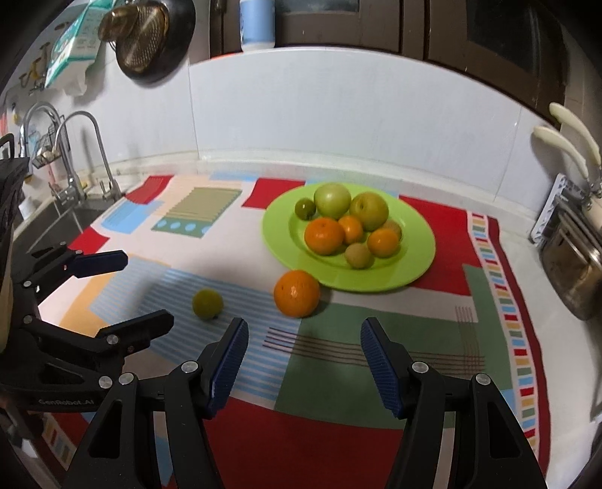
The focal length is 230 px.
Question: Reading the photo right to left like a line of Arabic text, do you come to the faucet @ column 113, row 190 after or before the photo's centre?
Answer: after

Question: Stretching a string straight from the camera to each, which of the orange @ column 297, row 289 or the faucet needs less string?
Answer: the orange

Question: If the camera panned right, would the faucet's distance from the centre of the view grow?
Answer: yes

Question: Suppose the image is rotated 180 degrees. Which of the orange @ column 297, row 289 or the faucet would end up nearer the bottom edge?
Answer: the faucet

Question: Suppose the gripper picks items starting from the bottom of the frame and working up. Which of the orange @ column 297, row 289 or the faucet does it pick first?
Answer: the orange

